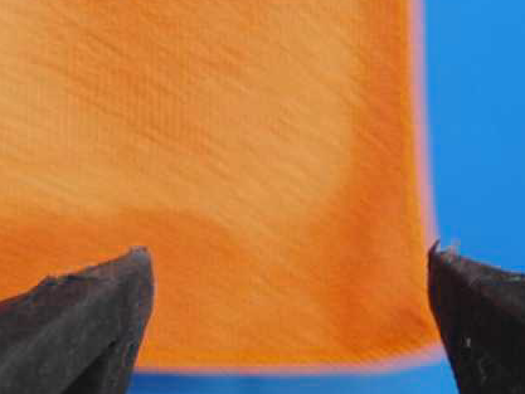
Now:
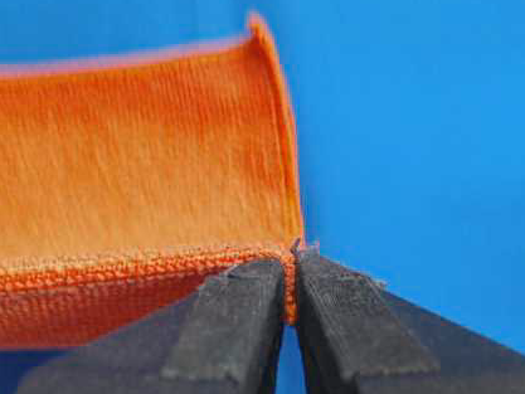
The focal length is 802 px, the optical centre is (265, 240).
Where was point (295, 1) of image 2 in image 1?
out of view
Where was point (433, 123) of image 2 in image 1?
out of view
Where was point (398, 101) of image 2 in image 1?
out of view
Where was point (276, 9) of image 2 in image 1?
out of view
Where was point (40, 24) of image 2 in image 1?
out of view
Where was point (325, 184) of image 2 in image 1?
out of view
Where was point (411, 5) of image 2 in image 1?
out of view
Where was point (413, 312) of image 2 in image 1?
on the gripper
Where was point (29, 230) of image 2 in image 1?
out of view
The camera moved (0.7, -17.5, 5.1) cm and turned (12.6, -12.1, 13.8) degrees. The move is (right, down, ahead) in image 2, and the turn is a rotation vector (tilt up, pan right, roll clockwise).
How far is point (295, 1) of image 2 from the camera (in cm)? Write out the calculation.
In image 1: out of view, so can't triangulate
Depth ≈ 27.3 cm
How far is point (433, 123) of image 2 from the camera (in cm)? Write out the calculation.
In image 1: out of view, so can't triangulate
Depth ≈ 25.9 cm
